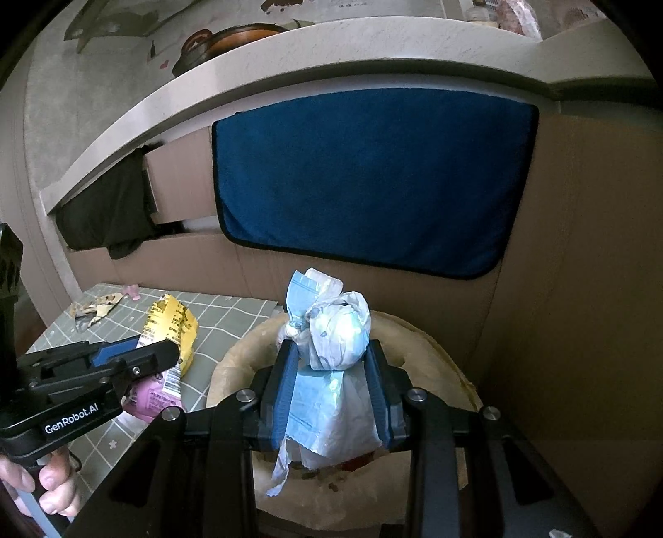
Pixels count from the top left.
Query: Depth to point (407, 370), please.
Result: approx. 23.0 centimeters
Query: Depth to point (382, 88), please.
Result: approx. 19.7 centimeters
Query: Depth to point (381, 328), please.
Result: approx. 28.2 centimeters
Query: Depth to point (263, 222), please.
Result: approx. 30.8 centimeters
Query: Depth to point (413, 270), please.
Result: approx. 30.0 centimeters
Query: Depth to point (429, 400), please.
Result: approx. 7.3 centimeters
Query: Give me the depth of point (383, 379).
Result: approx. 8.6 centimeters
